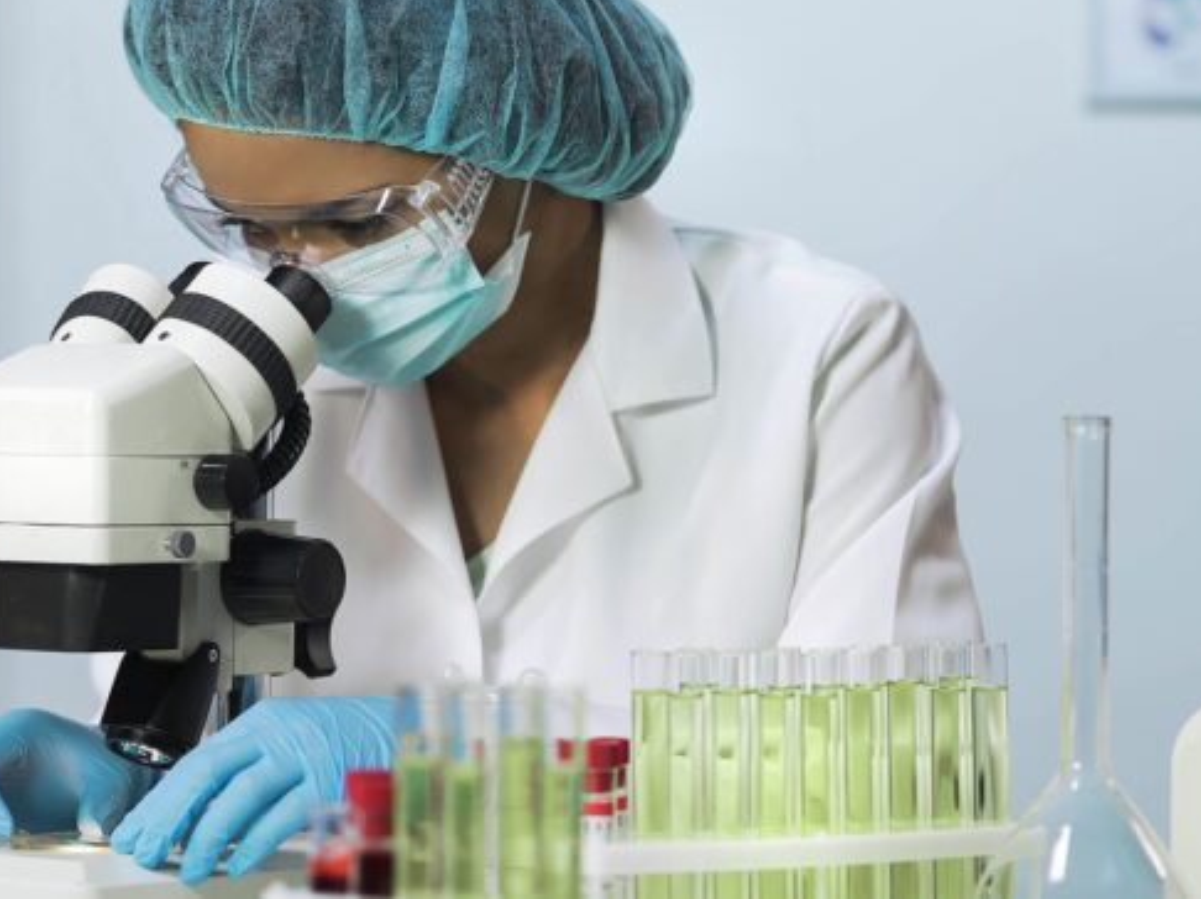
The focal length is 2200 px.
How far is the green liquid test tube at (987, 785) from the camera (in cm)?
108.6
